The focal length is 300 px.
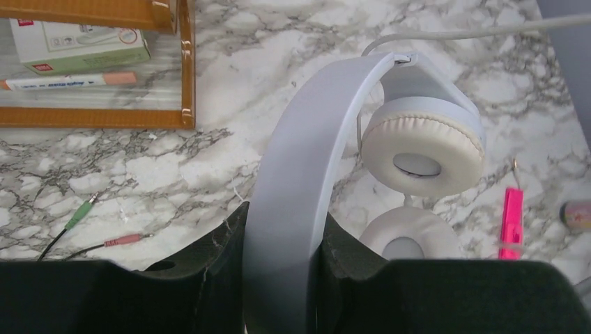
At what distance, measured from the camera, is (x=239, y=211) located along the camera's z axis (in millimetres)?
123

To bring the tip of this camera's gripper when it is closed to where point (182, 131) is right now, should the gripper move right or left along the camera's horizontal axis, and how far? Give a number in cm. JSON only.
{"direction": "left", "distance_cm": 13.1}

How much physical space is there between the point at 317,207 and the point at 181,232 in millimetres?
296

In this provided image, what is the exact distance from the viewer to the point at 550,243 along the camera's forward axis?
466mm

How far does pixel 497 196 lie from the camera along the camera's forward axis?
45.2 centimetres

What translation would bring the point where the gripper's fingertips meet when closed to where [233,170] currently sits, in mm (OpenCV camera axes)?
(-71, -19, 219)

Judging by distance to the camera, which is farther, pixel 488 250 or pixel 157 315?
pixel 488 250

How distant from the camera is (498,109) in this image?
46.8cm

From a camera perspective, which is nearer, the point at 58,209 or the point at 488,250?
the point at 58,209

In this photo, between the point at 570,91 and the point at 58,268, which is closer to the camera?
the point at 58,268

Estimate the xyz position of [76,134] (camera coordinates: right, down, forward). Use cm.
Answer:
(-24.8, -4.0, 33.3)

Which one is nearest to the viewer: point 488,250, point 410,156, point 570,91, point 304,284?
point 304,284

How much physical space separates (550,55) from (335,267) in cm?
64.0

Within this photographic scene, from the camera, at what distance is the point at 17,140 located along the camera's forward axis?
320 mm

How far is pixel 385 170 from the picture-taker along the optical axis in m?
0.205

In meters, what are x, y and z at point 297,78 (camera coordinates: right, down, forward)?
(-0.001, -0.121, 0.398)

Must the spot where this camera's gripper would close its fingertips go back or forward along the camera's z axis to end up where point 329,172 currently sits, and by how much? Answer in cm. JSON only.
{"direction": "back", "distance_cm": 5.2}

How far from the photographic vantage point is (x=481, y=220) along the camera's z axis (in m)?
0.441

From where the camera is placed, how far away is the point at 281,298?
9.5 cm

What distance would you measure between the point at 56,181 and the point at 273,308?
1.128 feet

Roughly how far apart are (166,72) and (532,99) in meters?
0.553

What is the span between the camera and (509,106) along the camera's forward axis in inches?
18.62

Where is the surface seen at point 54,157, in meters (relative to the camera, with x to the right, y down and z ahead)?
(-0.267, -0.014, 0.326)

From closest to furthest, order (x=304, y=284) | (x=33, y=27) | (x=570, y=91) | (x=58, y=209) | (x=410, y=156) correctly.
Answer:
(x=304, y=284) → (x=410, y=156) → (x=33, y=27) → (x=58, y=209) → (x=570, y=91)

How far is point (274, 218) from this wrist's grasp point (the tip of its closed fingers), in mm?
48

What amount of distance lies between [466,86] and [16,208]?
59.7 cm

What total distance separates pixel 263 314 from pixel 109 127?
310mm
